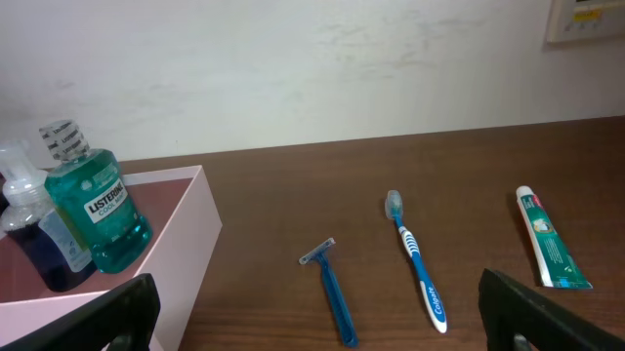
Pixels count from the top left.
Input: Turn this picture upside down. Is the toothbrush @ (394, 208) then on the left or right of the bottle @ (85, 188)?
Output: left
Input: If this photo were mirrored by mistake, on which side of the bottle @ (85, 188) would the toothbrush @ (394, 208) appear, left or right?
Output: left
